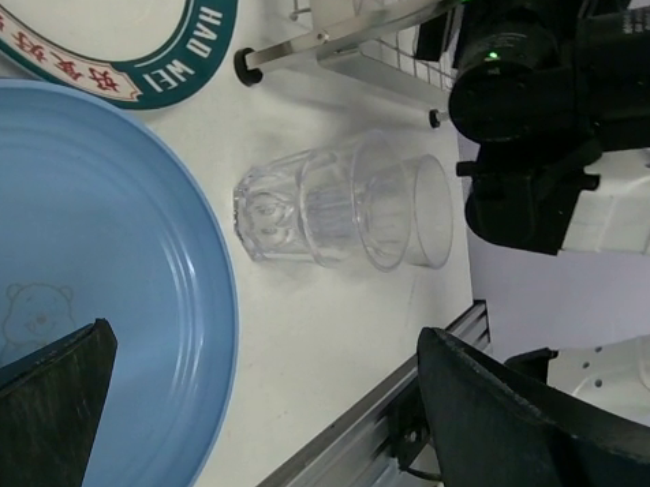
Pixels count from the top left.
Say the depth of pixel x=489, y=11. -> 0.350 m
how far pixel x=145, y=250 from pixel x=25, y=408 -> 0.172 m
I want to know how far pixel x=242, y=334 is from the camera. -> 0.335 m
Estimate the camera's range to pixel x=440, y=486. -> 0.610 m
